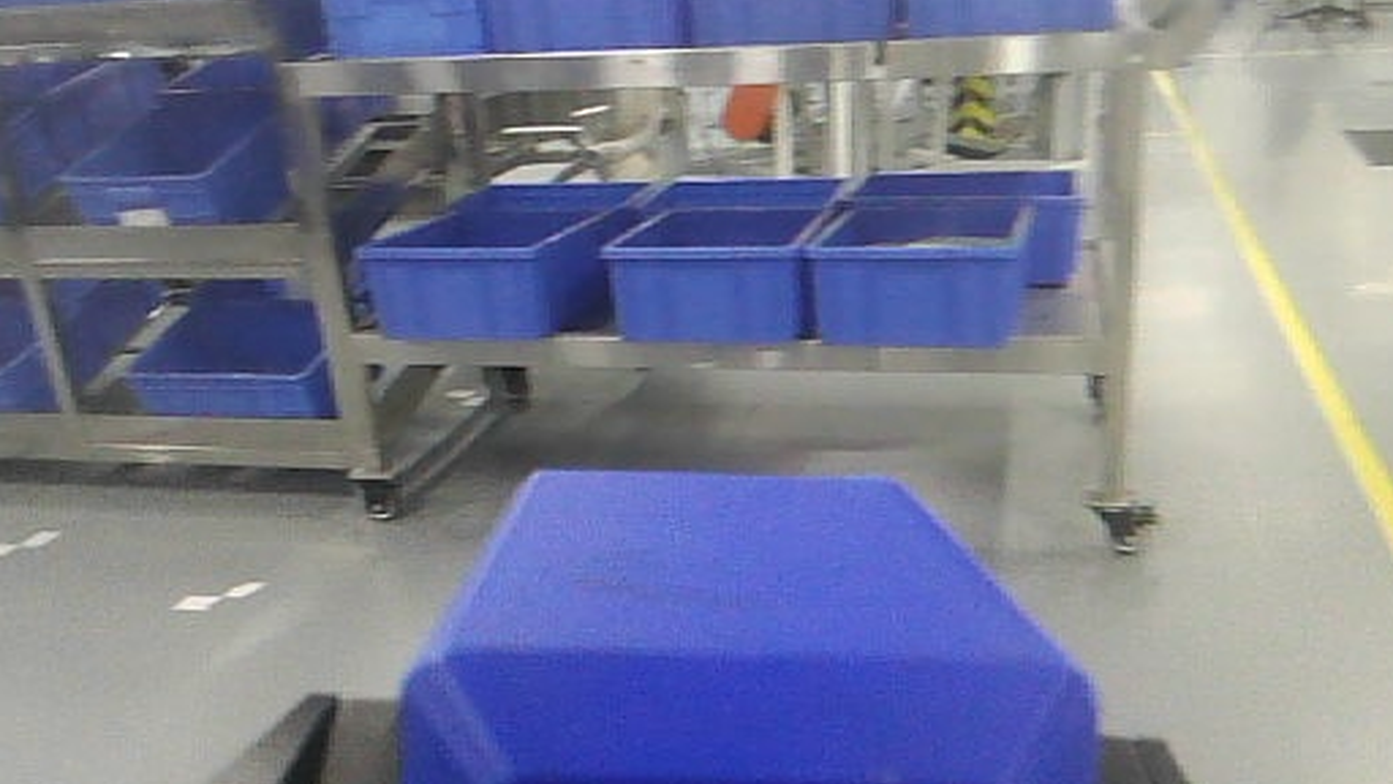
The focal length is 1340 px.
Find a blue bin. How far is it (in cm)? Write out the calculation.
Position in the image: (700, 273)
Endpoints: (610, 276), (803, 276)
Apparent size = 803 - 610 = 193 px
Physical size ≈ 33.3 cm
Depth = focal length × physical size / apparent size = 1340 × 33.3 / 193 = 231.2 cm
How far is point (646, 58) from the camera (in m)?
2.218
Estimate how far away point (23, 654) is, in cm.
229.3
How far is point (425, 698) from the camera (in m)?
0.083
